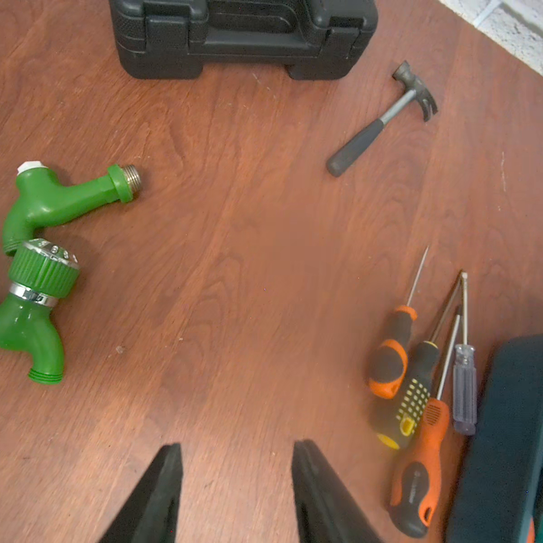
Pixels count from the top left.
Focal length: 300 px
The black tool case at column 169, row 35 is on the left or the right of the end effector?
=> My answer: left.
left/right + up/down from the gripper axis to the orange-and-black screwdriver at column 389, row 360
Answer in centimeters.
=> Shift 12.6 cm to the right and 9.1 cm down.
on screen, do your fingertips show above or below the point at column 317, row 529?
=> In the image, the fingertips are above the point at column 317, row 529.
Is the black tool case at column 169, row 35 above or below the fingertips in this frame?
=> The black tool case at column 169, row 35 appears above the fingertips in the frame.
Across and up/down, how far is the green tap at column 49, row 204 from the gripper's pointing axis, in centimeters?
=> The sideways and vertical offset from the gripper's axis to the green tap at column 49, row 204 is 13.9 cm to the left and 3.1 cm up.
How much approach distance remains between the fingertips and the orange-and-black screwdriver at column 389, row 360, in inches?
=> Close to 5.4 in.
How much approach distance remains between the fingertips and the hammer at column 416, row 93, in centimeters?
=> Something like 33.7 cm.
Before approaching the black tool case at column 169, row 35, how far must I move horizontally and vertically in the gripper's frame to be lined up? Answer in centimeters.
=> The in-plane displacement from the gripper axis to the black tool case at column 169, row 35 amounts to 5.7 cm to the left and 13.8 cm up.
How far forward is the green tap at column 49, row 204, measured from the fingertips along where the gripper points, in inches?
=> About 6.1 in along the axis.
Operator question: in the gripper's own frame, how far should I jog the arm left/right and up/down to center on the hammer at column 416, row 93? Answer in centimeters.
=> To line the gripper up with the hammer at column 416, row 93 in its own frame, it should move 20.1 cm to the right and 10.4 cm up.
